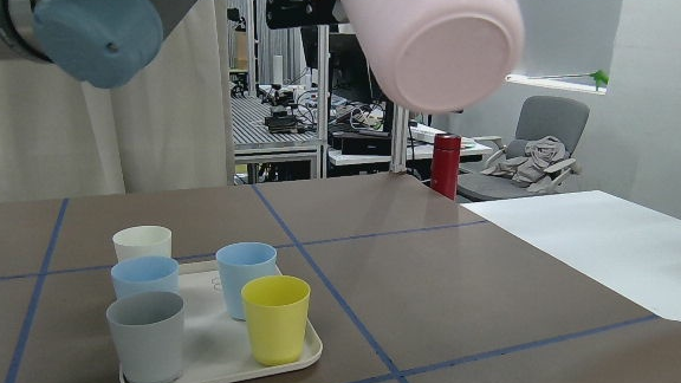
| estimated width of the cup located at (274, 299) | 66 mm. |
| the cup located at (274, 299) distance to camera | 637 mm. |
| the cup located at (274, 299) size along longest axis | 101 mm. |
